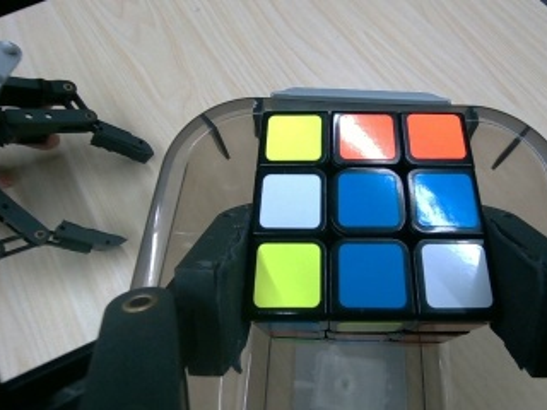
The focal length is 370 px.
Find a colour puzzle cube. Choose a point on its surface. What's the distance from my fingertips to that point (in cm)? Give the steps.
Where the fingertips would meet: at (358, 226), depth ≈ 11.2 cm
Colour puzzle cube: at (368, 265), depth ≈ 8.6 cm
Forward = object depth − fingertip depth = 8.6 − 11.2 = -2.6 cm
Right of the fingertips ≈ 0.0 cm
Down from the fingertips ≈ 0.7 cm
Straight-line distance = √(forward² + right² + down²) = √((-2.6)² + 0.0² + 0.7²) = 2.7 cm
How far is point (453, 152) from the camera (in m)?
0.10
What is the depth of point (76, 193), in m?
0.28
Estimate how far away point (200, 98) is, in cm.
31.8
